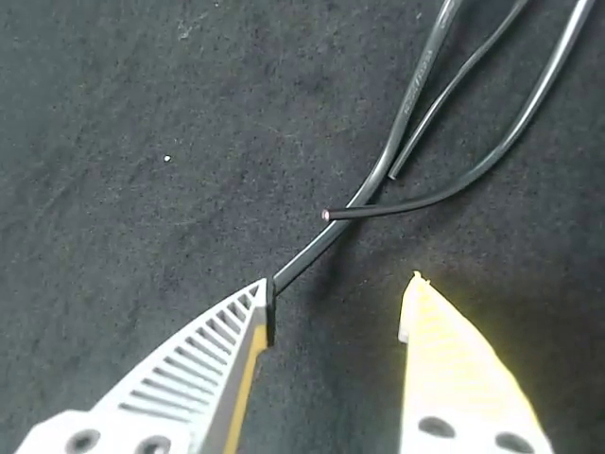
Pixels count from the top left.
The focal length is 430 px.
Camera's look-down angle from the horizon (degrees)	74 deg
